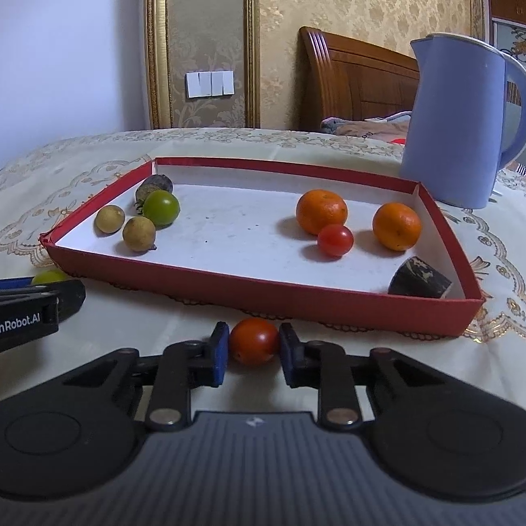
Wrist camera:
[request] Is this statement false or true: the red cherry tomato at (335, 240) is not to the right of the tall blue jug?
[reply] True
[request] Which direction, left or right, would the green tomato at (162, 208) need to go to end up on the other side of the tall blue jug as seen by the camera?
[reply] Right
[request] The arm sets a ruler down so it separates the green tomato at (162, 208) from the red cherry tomato at (335, 240). Which side of the ruler is the green tomato at (162, 208) on in the image, left or right?
[reply] Left
